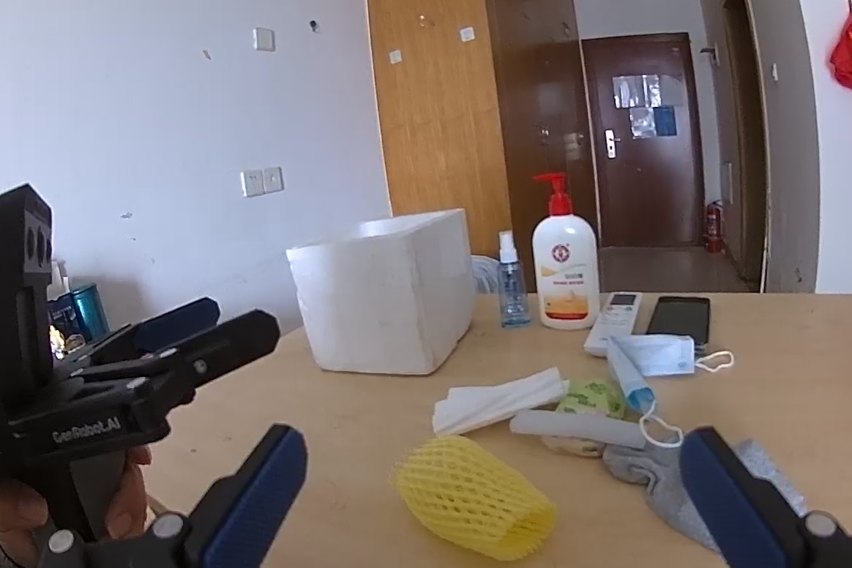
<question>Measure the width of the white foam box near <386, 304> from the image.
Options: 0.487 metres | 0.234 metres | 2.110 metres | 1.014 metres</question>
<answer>0.234 metres</answer>
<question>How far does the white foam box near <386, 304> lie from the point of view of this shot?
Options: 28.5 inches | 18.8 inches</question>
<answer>18.8 inches</answer>
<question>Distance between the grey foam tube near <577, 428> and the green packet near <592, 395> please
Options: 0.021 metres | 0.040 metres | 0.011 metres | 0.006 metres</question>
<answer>0.040 metres</answer>
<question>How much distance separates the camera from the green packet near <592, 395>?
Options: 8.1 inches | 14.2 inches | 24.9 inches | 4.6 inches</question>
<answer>14.2 inches</answer>
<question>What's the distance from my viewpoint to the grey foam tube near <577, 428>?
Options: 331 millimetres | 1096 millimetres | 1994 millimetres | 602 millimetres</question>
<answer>331 millimetres</answer>
